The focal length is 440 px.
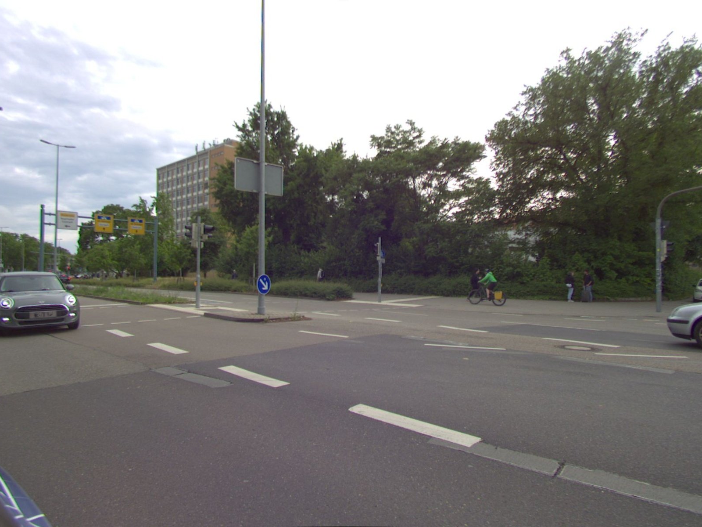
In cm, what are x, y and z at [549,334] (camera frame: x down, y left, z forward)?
(169, -482, 1070)

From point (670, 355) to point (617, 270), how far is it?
2186 centimetres

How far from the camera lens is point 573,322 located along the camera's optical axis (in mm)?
15260

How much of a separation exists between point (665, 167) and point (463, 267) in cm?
1197

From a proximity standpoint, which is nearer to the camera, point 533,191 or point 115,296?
point 115,296

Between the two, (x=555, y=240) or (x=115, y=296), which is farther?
(x=555, y=240)

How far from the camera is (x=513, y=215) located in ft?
102

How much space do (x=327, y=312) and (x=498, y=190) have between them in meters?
19.7

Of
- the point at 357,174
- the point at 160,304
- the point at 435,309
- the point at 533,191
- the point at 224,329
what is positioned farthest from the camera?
the point at 357,174

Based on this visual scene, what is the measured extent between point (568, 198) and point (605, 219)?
6.33 meters

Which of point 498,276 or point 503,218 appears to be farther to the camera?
point 503,218

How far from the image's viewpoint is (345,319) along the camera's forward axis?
14406 millimetres

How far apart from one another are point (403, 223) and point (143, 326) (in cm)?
3014

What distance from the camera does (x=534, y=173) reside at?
1314 inches

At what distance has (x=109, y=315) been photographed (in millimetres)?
14700

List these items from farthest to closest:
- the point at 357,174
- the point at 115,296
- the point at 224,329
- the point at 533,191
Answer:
1. the point at 357,174
2. the point at 533,191
3. the point at 115,296
4. the point at 224,329

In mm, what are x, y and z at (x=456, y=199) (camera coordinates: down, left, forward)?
(-4324, -7385, 30615)

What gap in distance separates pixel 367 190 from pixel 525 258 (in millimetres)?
11748

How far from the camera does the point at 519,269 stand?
26.0 metres

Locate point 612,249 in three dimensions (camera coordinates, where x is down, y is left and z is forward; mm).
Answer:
(-823, -15544, 26184)

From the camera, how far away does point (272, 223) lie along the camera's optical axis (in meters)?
46.1

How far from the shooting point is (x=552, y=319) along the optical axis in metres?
16.5

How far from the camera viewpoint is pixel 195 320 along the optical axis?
13148 millimetres
